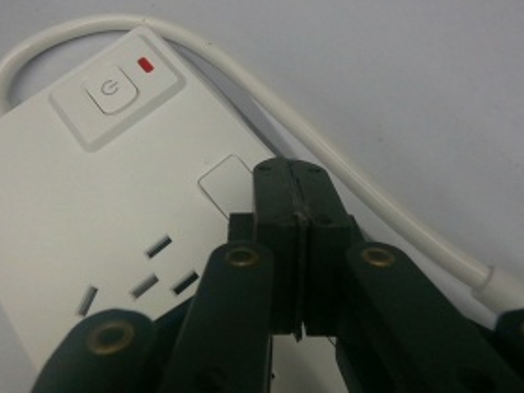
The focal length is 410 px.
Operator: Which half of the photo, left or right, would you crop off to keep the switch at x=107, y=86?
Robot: right
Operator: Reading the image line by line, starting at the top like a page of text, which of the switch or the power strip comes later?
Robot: the power strip
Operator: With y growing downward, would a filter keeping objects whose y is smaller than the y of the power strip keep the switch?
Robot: yes
